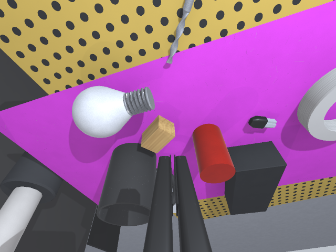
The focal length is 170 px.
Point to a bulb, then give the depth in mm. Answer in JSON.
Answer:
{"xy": [108, 109], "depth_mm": 171}

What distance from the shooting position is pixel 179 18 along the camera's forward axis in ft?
0.532

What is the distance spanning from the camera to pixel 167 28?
0.549 feet

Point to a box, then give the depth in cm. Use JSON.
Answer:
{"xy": [253, 177], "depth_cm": 26.1}

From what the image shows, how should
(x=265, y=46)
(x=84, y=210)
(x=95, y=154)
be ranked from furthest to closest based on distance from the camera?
(x=84, y=210) → (x=95, y=154) → (x=265, y=46)

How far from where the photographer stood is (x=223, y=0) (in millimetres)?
154

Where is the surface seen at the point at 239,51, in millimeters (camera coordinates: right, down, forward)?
(75, -78, 184)

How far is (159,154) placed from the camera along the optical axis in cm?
29.2

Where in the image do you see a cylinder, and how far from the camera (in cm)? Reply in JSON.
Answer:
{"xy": [212, 154], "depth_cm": 20.9}

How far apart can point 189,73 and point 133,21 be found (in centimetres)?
7.6

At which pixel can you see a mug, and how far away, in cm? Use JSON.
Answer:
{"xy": [129, 186], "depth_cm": 21.6}

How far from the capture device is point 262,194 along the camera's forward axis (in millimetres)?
298

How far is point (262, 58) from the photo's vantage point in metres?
0.189

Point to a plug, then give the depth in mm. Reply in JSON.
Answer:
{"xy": [262, 122], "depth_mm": 236}

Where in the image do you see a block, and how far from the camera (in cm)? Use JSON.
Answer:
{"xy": [158, 134], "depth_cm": 22.5}

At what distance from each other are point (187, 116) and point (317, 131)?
0.175m

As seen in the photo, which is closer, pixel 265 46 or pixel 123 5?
pixel 123 5

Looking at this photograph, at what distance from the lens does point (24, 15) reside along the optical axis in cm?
15.7

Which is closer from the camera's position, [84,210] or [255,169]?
[255,169]

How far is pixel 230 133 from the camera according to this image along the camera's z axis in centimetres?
26.4

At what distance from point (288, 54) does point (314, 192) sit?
376 millimetres

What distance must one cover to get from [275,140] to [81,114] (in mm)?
278

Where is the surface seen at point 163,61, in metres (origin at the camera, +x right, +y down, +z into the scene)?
(-0.005, -0.069, 0.188)
